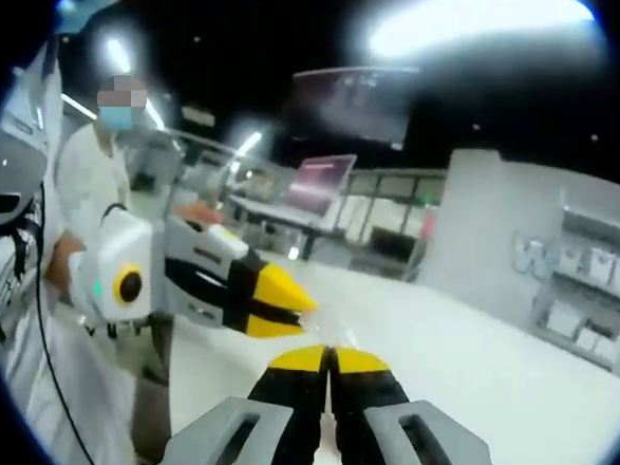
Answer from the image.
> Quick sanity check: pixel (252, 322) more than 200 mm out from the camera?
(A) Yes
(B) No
(B)
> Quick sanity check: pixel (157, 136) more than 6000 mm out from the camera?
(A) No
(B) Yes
(A)
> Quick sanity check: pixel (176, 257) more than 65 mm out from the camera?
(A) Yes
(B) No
(A)
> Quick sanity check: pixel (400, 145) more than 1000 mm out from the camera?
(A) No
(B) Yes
(A)
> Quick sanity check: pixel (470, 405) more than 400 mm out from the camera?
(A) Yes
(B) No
(B)
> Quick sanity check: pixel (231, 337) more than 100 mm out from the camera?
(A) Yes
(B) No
(A)
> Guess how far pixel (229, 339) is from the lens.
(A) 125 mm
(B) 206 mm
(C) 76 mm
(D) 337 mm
(B)
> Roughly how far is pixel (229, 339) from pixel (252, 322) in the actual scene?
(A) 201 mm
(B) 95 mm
(B)
